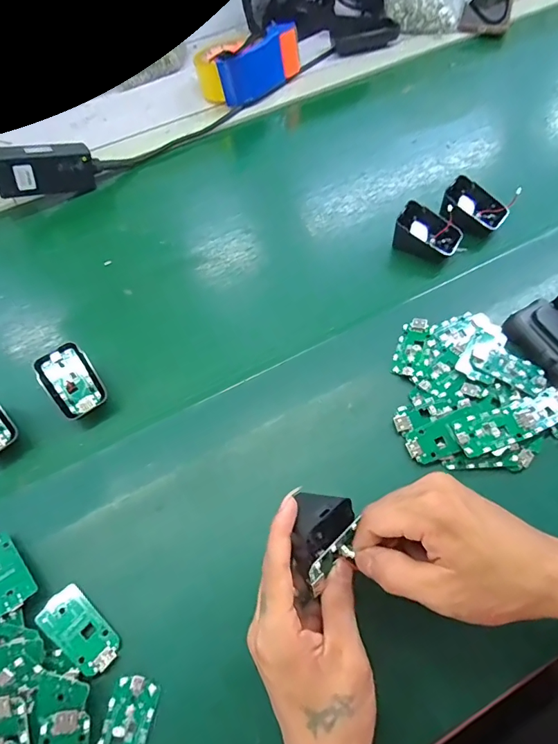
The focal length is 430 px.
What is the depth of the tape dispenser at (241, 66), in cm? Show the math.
Edge pixels: (199, 84), (298, 48)
True size ~ 15.9 cm
Size in the image = sqrt((298 - 199)**2 + (84 - 48)**2) = 105 px
Distance = focal length * true size / size in the image = 430 * 15.9 / 105 = 65.1 cm
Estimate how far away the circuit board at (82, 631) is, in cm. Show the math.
Edge pixels: (49, 598), (110, 665)
True size ~ 6.5 cm
Size in the image = sqrt((110 - 49)**2 + (665 - 598)**2) = 91 px
Distance = focal length * true size / size in the image = 430 * 6.5 / 91 = 30.7 cm
